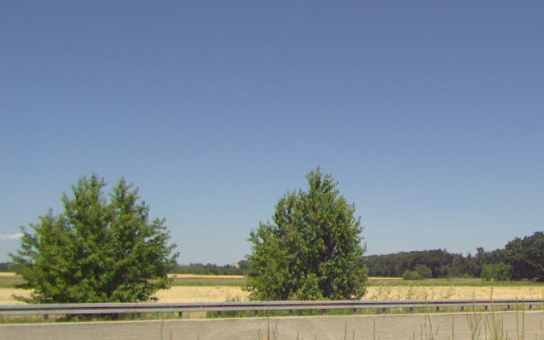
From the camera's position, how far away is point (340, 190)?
29374mm

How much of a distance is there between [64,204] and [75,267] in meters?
2.42

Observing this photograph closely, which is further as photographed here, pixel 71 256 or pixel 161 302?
pixel 71 256

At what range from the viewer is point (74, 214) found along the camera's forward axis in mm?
26132

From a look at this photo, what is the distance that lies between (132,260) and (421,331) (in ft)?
67.2

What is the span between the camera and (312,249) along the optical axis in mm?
28568

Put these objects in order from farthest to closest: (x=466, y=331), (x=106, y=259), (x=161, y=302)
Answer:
(x=106, y=259)
(x=161, y=302)
(x=466, y=331)

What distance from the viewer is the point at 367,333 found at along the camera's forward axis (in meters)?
6.56

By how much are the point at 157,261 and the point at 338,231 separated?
778 centimetres

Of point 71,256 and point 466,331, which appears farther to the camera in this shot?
point 71,256

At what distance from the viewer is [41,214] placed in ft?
85.6

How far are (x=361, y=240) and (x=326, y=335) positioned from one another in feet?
78.2

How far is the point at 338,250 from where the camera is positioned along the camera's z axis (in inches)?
1147

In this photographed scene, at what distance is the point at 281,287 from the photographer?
2887 cm

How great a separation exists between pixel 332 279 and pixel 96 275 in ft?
30.9

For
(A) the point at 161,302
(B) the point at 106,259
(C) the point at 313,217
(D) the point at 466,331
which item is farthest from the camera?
(C) the point at 313,217

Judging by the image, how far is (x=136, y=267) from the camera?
26.0 m

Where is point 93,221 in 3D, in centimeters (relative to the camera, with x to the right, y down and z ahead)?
(-645, 195, 2594)

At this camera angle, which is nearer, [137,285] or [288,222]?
[137,285]

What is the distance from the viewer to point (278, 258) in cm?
2879

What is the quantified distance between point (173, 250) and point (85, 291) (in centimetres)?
371

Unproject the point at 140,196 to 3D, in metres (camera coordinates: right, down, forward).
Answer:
(-4.97, 1.09, 26.99)

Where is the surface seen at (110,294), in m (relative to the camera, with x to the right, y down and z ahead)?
(-5.86, 4.48, 25.41)
